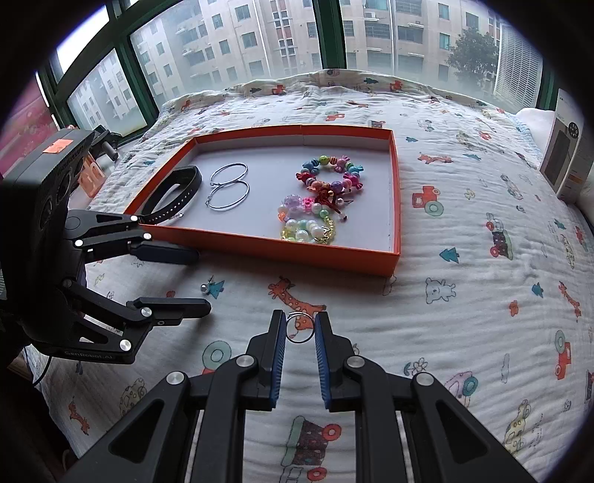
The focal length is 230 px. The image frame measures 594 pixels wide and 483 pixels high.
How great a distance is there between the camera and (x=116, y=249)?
5.48 inches

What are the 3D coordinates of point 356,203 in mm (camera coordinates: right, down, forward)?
(55, -50, 206)

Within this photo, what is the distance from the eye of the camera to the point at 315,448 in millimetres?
100

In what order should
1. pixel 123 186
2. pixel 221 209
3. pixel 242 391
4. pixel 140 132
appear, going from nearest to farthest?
pixel 242 391, pixel 221 209, pixel 123 186, pixel 140 132

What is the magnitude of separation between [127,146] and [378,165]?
894mm

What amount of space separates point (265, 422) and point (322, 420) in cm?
3.5

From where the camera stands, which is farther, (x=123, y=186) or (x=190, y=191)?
(x=123, y=186)

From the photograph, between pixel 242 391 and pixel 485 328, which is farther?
pixel 485 328

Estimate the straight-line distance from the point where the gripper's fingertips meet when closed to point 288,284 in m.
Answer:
0.04

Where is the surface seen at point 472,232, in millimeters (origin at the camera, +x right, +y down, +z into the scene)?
(165, -24, 169)

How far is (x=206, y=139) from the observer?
0.31 meters

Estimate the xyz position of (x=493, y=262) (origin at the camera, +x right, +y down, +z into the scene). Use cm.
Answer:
(17.3, 0.5, 14.7)

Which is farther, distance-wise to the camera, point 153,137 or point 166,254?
point 153,137

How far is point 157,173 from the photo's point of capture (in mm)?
265

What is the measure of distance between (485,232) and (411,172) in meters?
0.11

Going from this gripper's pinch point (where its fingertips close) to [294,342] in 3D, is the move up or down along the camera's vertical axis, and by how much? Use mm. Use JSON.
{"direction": "down", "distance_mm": 20}

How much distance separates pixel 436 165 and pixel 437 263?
5.97 inches

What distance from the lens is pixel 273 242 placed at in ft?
0.51

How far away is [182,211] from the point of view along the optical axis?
0.24 m

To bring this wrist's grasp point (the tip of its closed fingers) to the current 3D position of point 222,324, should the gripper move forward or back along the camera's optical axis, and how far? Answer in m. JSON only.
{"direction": "forward", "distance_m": 0.029}

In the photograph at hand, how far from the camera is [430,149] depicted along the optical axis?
252 mm

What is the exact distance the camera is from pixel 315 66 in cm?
41.9

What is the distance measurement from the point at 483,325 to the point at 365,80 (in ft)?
1.70

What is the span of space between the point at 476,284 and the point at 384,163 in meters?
0.17

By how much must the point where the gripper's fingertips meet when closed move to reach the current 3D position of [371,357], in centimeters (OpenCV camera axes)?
(4.5, 2.7, 0.0)

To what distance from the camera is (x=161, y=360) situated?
14.4 cm

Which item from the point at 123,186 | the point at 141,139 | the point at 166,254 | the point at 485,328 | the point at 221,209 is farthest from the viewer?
the point at 141,139
